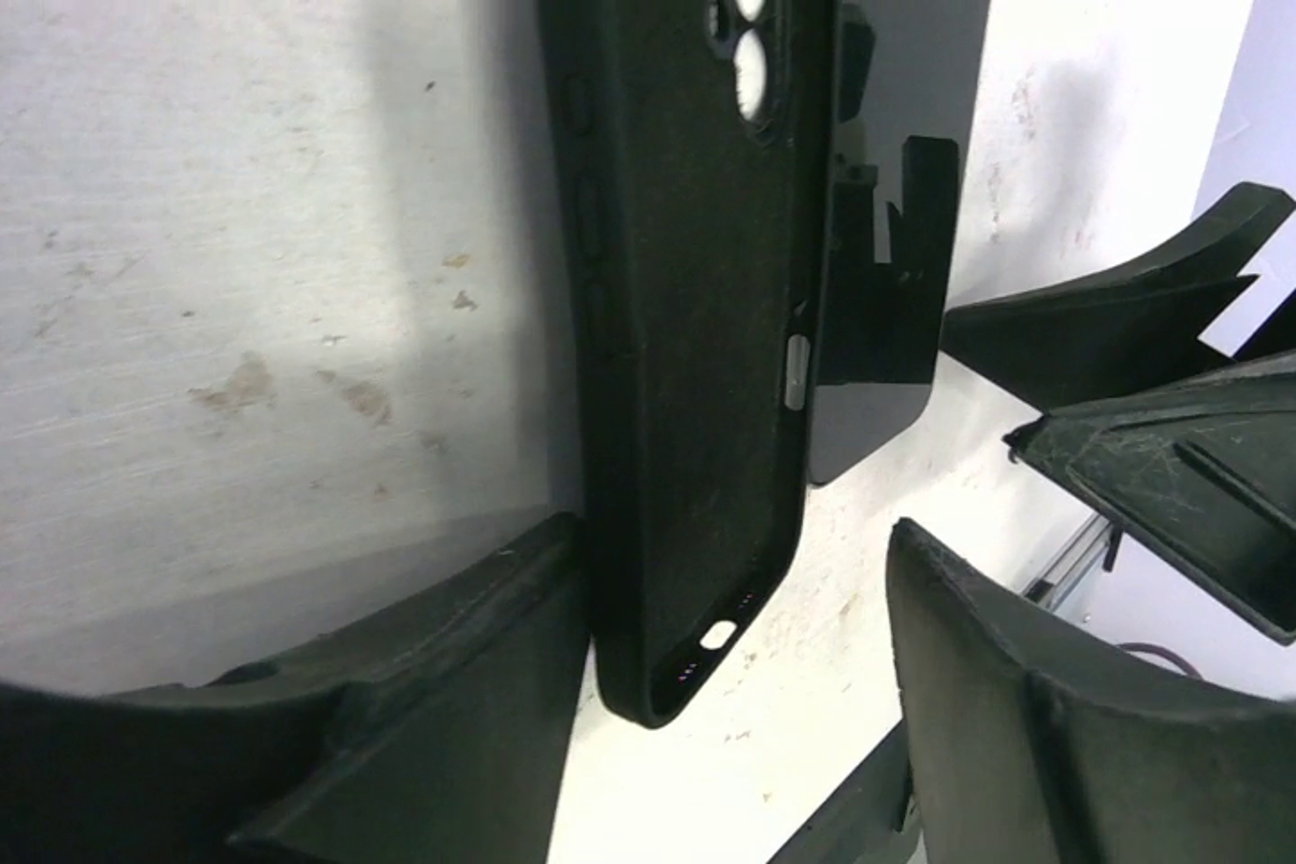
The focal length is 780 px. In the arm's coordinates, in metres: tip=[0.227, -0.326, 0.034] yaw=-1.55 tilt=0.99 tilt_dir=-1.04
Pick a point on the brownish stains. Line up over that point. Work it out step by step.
Brownish stains: pixel (243, 382)
Where the gripper would land: (693, 513)
Offset right in the image ~ -0.065 m
Offset up in the image ~ 0.044 m
Image right, in the arm's axes = (cos(yaw), sin(yaw)) = (cos(-1.55), sin(-1.55)) = (0.021, -1.000)
Image up, in the arm's axes = (-sin(yaw), cos(yaw)) = (1.000, 0.021)
Move = offset right * image right + offset up * image up = -0.065 * (0.021, -1.000) + 0.044 * (1.000, 0.021) = (0.043, 0.066) m
Target = tip + move = (0.227, -0.326) + (0.043, 0.066) = (0.270, -0.260) m
Distance to move = sqrt(0.043**2 + 0.066**2) = 0.079 m
Lined up before the move (within 0.02 m)? 0.079 >= 0.02, so no
